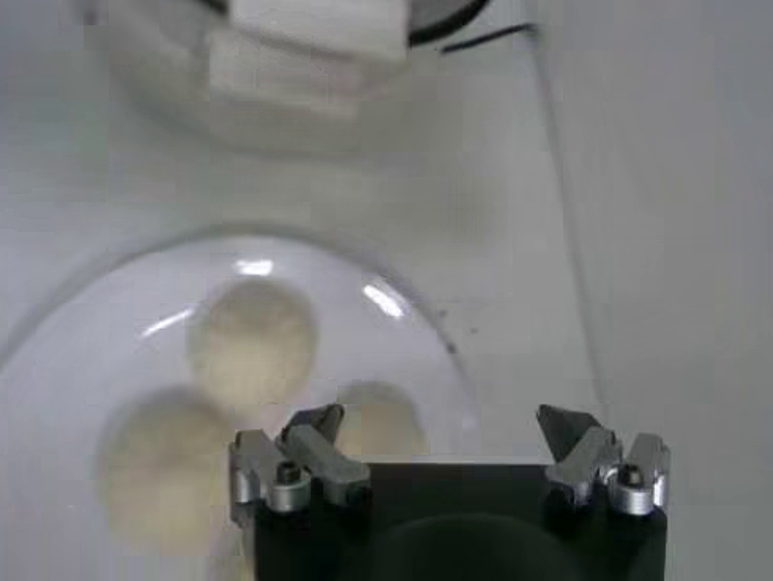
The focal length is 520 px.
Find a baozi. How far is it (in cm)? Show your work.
Location: (251, 340)
Edge pixels: (205, 393), (304, 295)
Size in the image = sqrt((304 - 205)**2 + (393 - 295)**2) = 139 px
Real size ~ 9.2 cm
Depth = focal length * real size / size in the image = 520 * 9.2 / 139 = 34.4 cm
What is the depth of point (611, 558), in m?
0.129
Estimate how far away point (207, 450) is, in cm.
33.1
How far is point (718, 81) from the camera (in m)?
0.395
